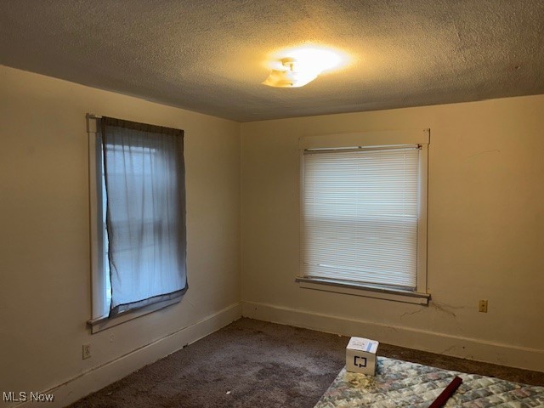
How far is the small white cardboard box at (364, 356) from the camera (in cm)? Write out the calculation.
Endpoints: (362, 337), (363, 374)
Physical size ≈ 21.0 cm
Size in pixels = √((363 - 362)² + (374 - 337)²) = 37 px
Focal length ≈ 380 px
Depth = focal length · physical size / size in pixels = 380 · 21.0 / 37 = 215.7 cm
